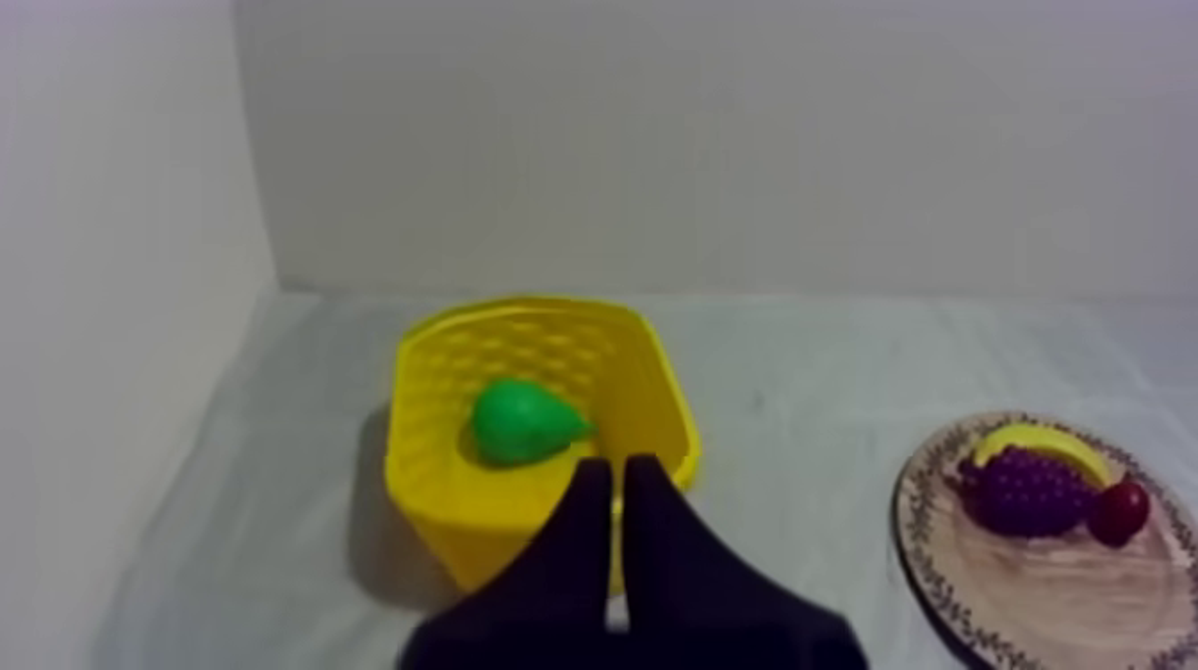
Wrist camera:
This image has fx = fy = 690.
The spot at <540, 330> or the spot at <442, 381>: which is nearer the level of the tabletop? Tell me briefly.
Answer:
The spot at <442, 381> is lower.
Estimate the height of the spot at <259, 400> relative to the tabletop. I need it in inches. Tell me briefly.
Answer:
It's 0 in up.
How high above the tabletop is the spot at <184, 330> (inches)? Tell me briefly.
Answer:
Its height is 3 in.
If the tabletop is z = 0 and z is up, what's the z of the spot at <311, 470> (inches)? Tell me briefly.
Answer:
It's 0 in up.
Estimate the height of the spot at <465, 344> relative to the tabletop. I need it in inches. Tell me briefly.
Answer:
Its height is 3 in.
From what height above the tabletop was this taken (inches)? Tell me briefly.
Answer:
It's 16 in up.
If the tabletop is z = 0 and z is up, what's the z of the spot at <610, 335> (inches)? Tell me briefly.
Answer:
Its height is 3 in.
